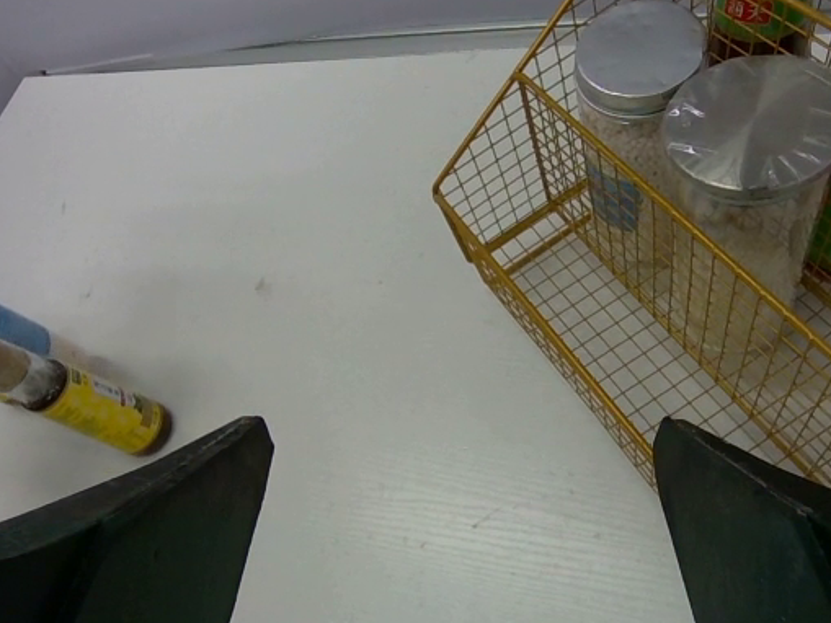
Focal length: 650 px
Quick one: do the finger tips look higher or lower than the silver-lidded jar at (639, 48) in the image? Lower.
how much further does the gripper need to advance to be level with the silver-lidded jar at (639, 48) ~19.8 centimetres.
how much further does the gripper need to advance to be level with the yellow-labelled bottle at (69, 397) ~16.1 centimetres.
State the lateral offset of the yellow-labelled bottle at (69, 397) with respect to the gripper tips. 25.5 centimetres to the left.
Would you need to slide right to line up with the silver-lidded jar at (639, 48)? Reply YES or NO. YES.
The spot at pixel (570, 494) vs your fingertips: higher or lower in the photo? Lower.
